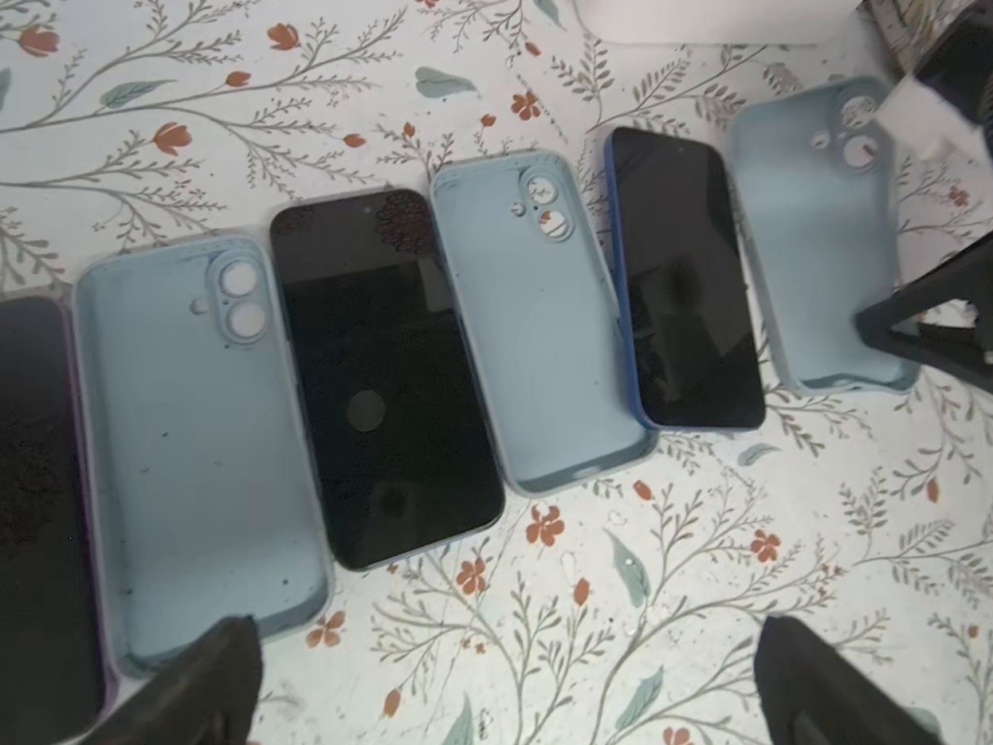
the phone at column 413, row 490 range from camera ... 21.5 centimetres
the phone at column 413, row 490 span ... 14.5 centimetres
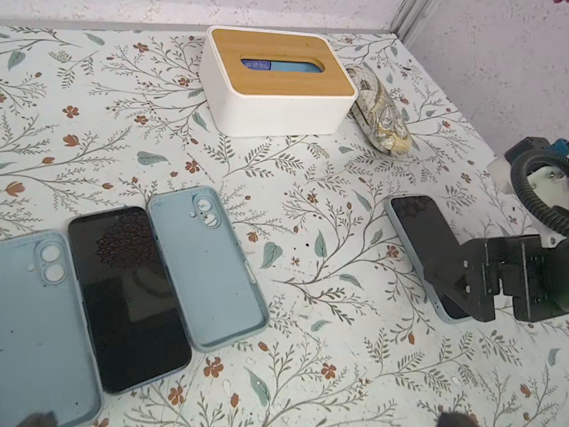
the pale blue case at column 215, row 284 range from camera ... 37.0 centimetres
